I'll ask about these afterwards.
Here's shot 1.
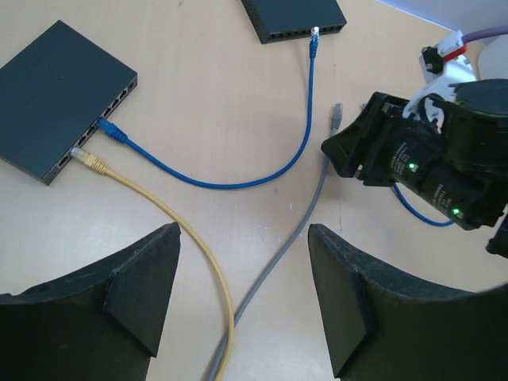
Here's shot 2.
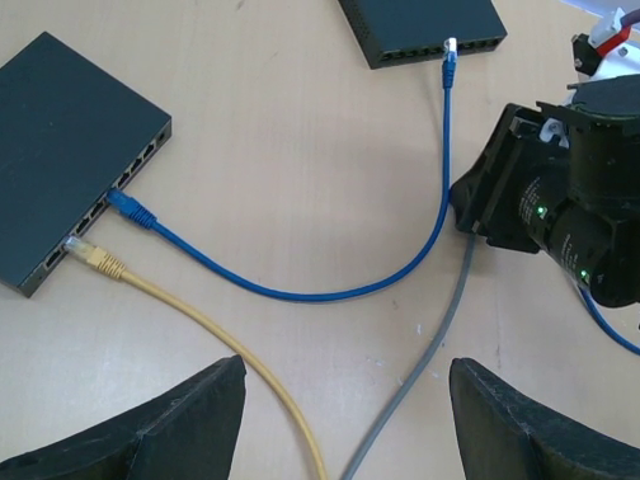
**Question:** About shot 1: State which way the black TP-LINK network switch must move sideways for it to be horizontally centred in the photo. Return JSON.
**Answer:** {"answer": "right"}

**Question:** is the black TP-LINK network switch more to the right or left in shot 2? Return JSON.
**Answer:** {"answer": "left"}

